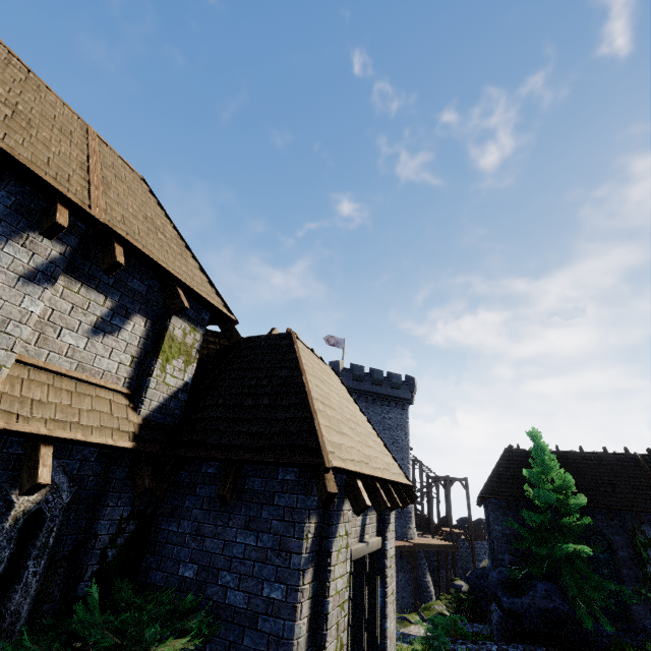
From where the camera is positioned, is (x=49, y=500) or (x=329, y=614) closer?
(x=49, y=500)

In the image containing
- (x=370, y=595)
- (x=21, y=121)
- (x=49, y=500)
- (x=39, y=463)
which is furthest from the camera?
(x=370, y=595)

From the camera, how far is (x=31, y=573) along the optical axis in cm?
406

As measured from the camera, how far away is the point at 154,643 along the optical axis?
3.61 meters

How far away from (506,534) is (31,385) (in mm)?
24798

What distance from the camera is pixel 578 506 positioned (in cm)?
1648

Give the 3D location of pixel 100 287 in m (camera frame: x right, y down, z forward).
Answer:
(-3.71, -0.63, 5.36)

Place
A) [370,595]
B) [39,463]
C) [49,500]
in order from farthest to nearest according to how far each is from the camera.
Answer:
[370,595]
[49,500]
[39,463]

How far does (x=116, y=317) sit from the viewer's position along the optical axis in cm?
556

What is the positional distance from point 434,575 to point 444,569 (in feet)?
5.49

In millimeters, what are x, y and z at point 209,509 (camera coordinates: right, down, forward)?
(-1960, 3089, 5477)

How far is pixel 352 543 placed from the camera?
6.47 meters

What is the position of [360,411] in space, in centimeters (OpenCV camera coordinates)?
(114, 279, 1055)

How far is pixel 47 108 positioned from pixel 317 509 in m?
8.31

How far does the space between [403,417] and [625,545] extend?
71.6 feet

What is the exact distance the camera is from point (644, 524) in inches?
701

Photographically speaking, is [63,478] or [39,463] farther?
[63,478]

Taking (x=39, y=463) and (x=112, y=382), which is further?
(x=112, y=382)

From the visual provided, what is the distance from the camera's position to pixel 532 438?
19.4m

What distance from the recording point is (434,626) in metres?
19.1

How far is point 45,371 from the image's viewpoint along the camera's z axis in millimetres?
4535

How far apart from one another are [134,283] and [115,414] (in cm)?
233

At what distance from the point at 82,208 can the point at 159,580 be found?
5.88 metres
